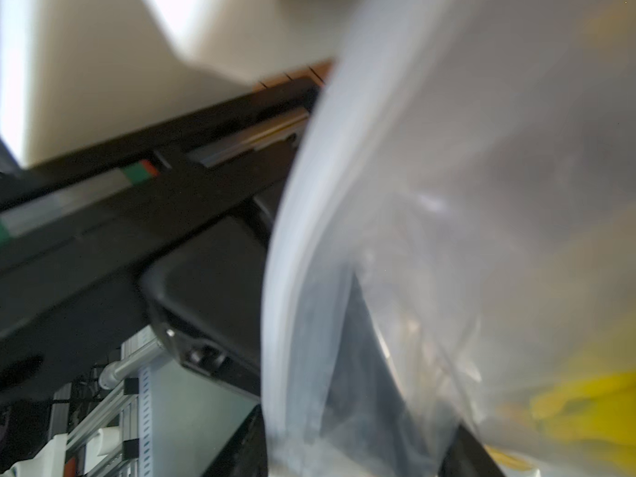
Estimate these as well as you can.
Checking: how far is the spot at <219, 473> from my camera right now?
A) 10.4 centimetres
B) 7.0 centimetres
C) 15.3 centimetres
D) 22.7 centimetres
B
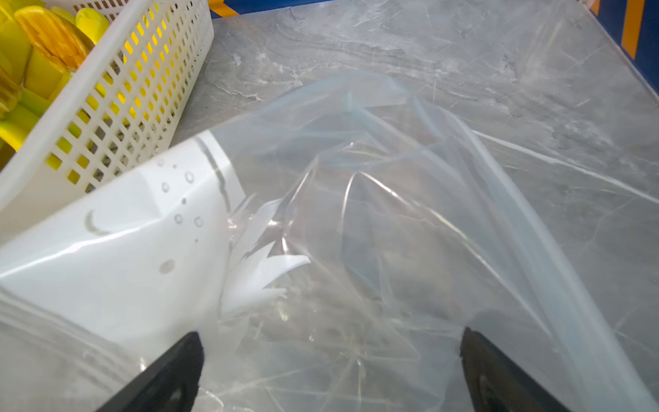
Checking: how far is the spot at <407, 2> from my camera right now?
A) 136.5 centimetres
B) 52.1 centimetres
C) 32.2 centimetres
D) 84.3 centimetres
C
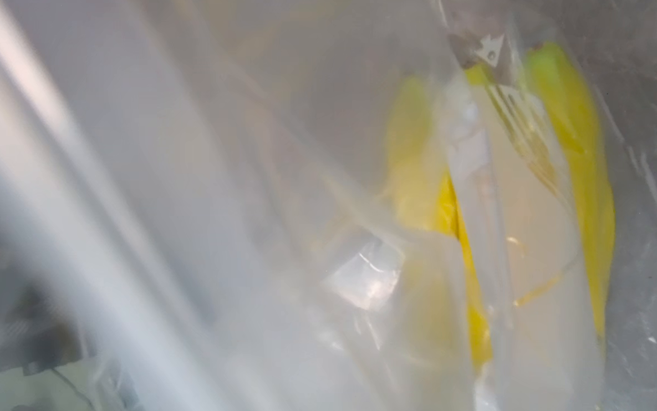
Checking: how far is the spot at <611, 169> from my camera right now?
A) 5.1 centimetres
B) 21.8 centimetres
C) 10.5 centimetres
B
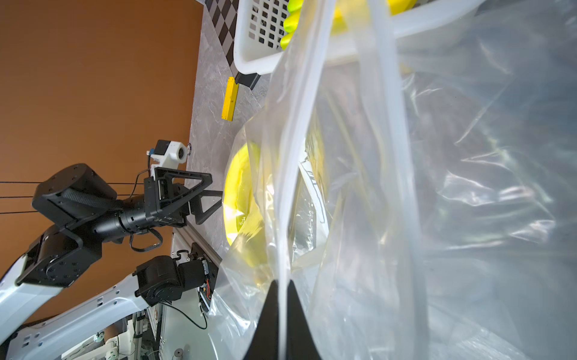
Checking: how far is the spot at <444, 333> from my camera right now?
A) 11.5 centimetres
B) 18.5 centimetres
B
